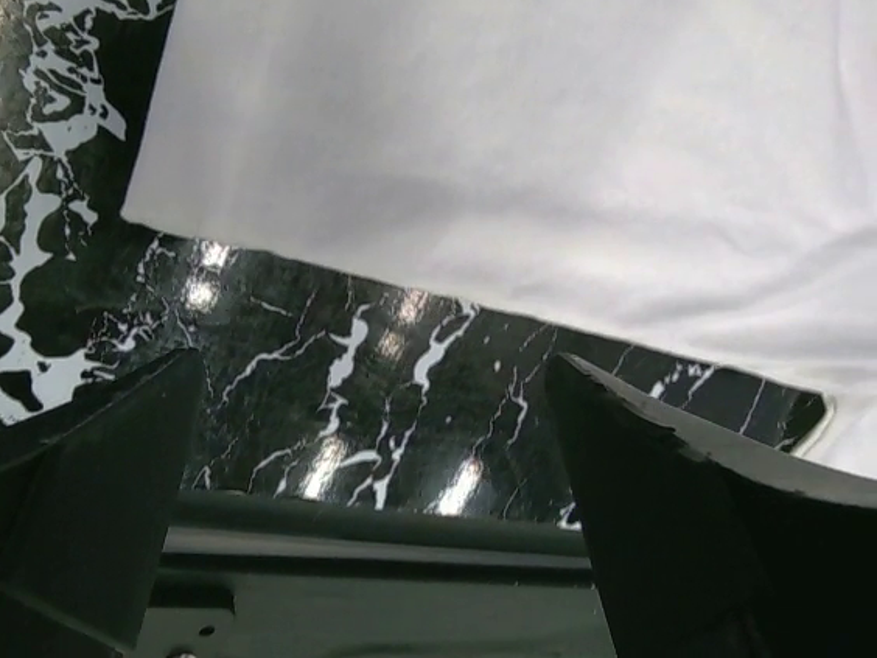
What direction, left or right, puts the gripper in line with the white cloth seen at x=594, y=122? right
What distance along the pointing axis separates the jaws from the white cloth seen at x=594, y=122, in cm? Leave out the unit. 8.8
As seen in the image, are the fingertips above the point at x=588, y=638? yes
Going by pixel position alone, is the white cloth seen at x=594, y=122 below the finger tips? no
